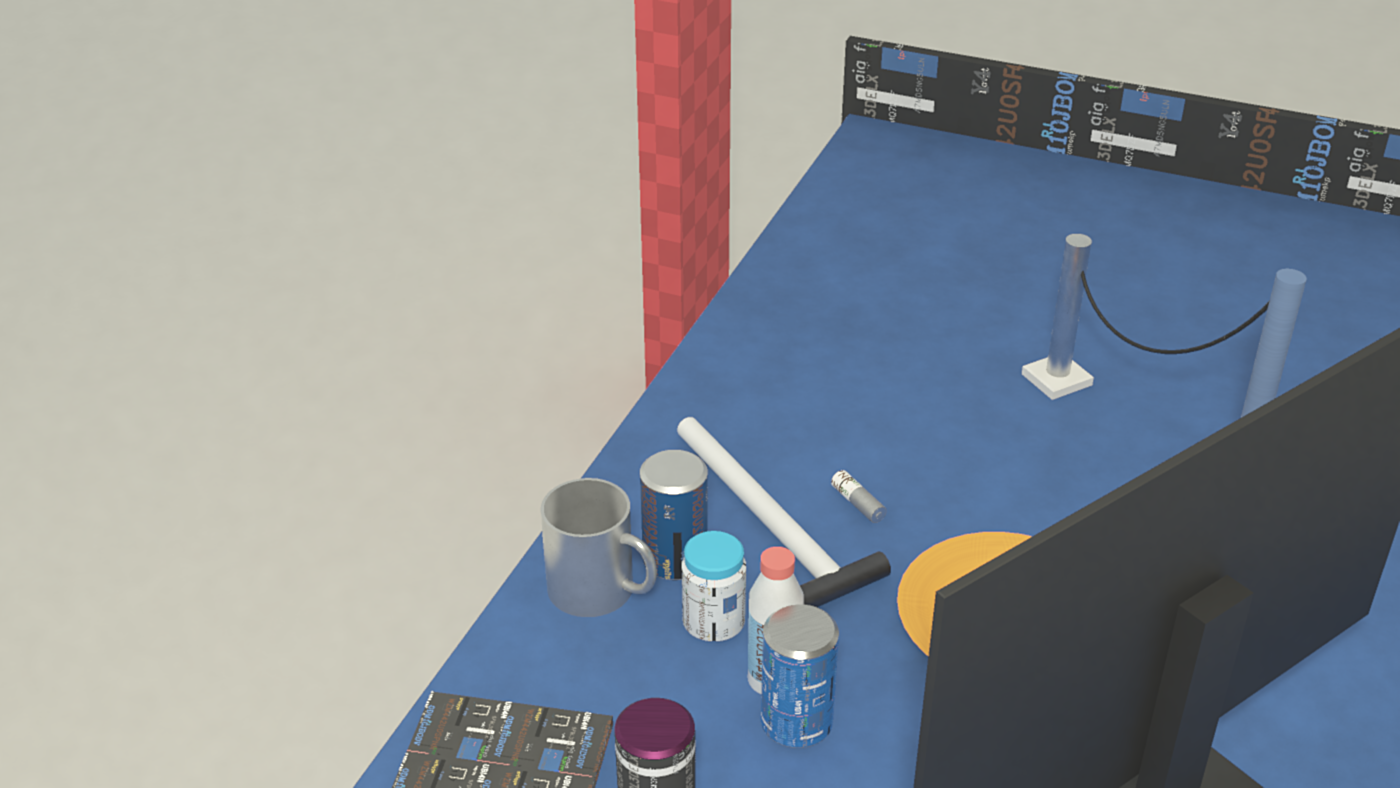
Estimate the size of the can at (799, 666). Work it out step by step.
Real span ≈ 13.2 cm
Endpoints: (796, 747), (802, 605)
Span in pixels = sqrt((802 - 796)^2 + (747 - 605)^2) = 142 px
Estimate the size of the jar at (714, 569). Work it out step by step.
Real span ≈ 10.6 cm
Endpoints: (714, 531), (714, 640)
Span in pixels = 640 - 531 = 109 px
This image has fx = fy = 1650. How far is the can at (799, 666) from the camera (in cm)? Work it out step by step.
Distance from the camera = focal length * real span / span in pixels = 1650 * 13.2 / 142 = 153.4 cm
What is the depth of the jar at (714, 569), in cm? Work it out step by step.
Distance from the camera = focal length * real span / span in pixels = 1650 * 10.6 / 109 = 160.5 cm
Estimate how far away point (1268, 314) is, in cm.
155.8
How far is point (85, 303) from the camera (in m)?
3.533
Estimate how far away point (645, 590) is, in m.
1.596
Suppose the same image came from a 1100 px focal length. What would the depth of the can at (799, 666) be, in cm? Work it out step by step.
Distance from the camera = focal length * real span / span in pixels = 1100 * 13.2 / 142 = 102.3 cm
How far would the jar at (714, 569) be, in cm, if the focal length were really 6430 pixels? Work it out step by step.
Distance from the camera = focal length * real span / span in pixels = 6430 * 10.6 / 109 = 625.3 cm
